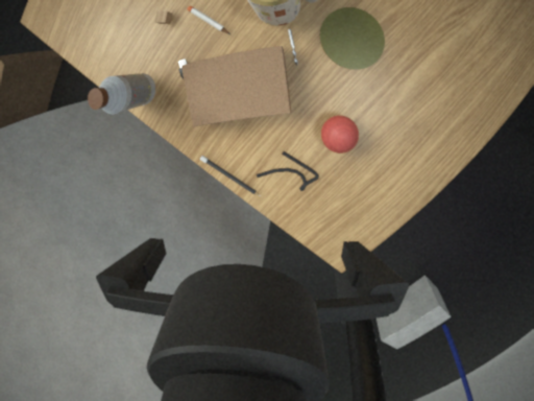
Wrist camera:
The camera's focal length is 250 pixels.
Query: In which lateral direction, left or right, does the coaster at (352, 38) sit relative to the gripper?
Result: The coaster at (352, 38)? right.
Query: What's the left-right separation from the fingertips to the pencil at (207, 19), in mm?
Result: It comes to 86 mm to the left.
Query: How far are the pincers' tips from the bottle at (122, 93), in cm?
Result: 30.5 cm in a straight line.
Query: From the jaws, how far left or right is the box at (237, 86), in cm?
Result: Probably 3.6 cm to the left.
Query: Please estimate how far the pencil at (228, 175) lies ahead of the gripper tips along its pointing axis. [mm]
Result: Approx. 291 mm.
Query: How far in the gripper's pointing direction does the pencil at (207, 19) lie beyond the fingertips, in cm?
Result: Around 27.7 cm forward.
